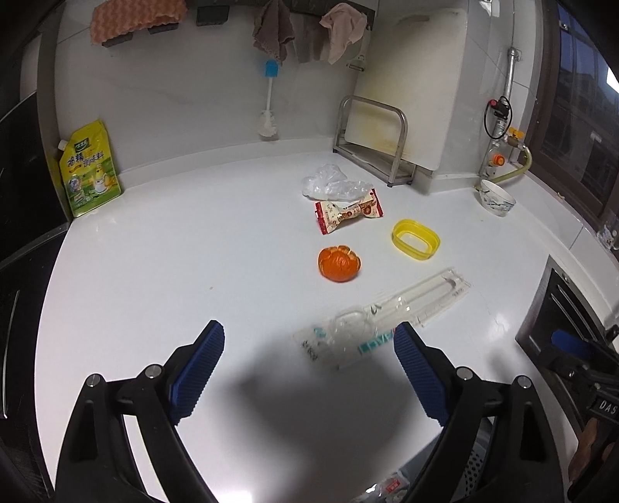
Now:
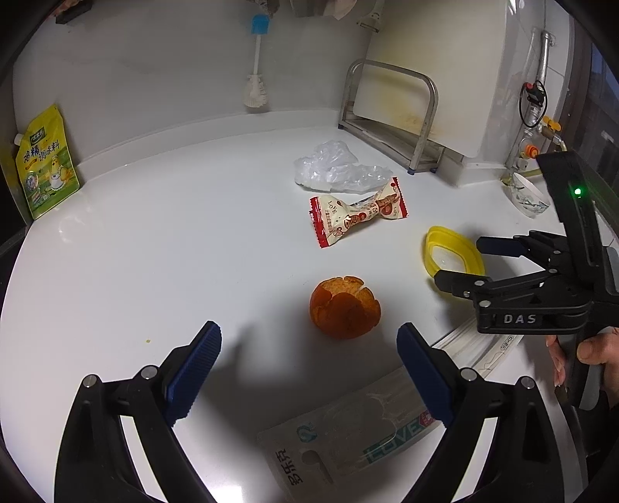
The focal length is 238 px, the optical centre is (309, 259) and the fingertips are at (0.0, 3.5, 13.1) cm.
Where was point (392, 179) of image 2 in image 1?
[371, 190]
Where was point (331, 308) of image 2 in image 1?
[330, 260]
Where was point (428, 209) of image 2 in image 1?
[400, 210]
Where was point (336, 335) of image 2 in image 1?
[334, 277]
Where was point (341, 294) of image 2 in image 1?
[337, 251]
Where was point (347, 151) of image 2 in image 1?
[339, 171]
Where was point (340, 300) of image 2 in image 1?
[336, 255]
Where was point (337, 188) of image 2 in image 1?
[332, 198]
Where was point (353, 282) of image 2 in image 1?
[344, 248]
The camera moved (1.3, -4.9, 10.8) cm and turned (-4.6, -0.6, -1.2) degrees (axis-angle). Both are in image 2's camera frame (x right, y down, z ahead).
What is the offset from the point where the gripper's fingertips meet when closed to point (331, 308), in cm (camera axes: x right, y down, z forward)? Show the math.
Same point in image 1: (330, 260)
Lens distortion: small
Without the rotation = (330, 260) rotated by (4.6, 0.6, 1.2) degrees = (333, 241)
Shift in y = 241 - 308 = -67 px
Pixels from centre = 241 - 259 = -18 px
Depth = (focal length * move down - pixels from centre * move ahead) / shift = (238 * (-4.9) - (-18) * 10.8) / (-67) = (-1166.2 - (-194.4)) / (-67) = -971.8 / (-67) = 14.5 cm
Right of the camera = (x - centre x) * depth / focal length = (331 - 309) * 14.5 / 238 = 1.3 cm
Down from the camera = (y - centre y) * depth / focal length = (308 - 259) * 14.5 / 238 = 3.0 cm
From the fingertips = (right, down, depth) - fingertips = (1.3, 3.0, 14.5) - (0.0, 3.5, 13.1) = (1.3, -0.5, 1.4) cm
Between the fingers? no
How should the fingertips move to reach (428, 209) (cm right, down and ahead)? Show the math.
Same point in image 1: (400, 210)
Lens distortion: too large to triangulate
Estimated depth ~ 28.4 cm
Right of the camera ~ 15.9 cm
Down from the camera ~ -6.8 cm
From the fingertips = (right, down, depth) - fingertips = (15.9, -6.8, 28.4) - (0.0, 3.5, 13.1) = (15.9, -10.3, 15.3) cm
Between the fingers? no
